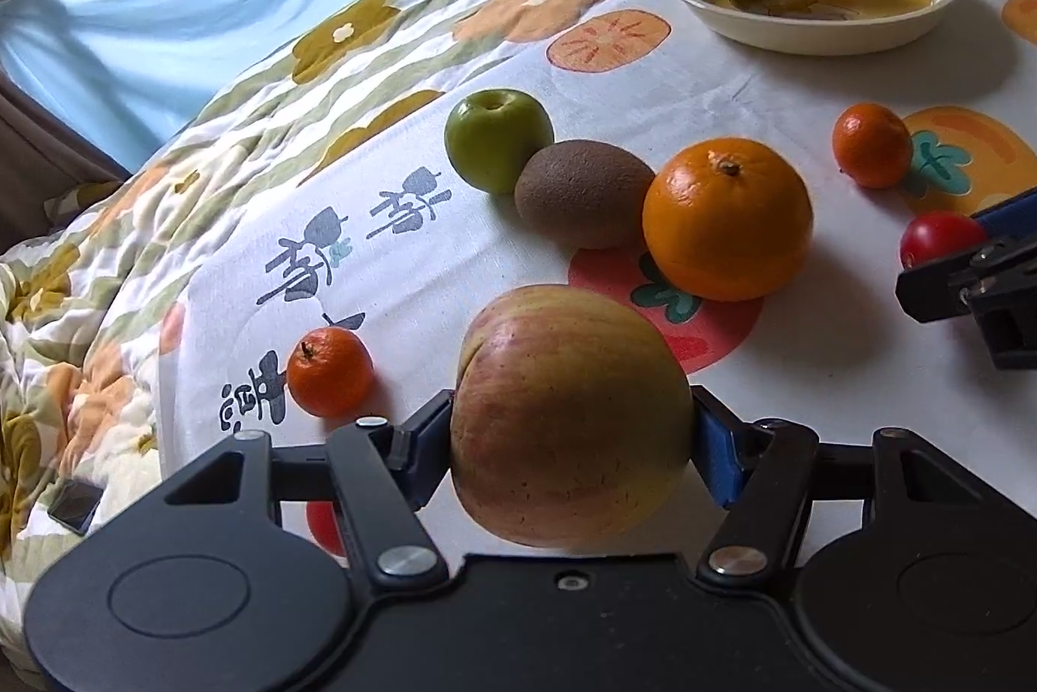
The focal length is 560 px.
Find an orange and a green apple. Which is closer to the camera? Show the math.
Orange: pixel (726, 221), depth ≈ 17.5 cm
Green apple: pixel (497, 129), depth ≈ 24.9 cm
Depths: 17.5 < 24.9
Closer: orange
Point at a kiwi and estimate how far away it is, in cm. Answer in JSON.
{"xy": [580, 190], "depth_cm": 22.3}
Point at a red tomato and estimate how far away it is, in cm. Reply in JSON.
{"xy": [935, 235], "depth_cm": 15.1}
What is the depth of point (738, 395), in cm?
18.3
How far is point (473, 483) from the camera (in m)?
0.12
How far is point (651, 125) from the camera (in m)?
0.28
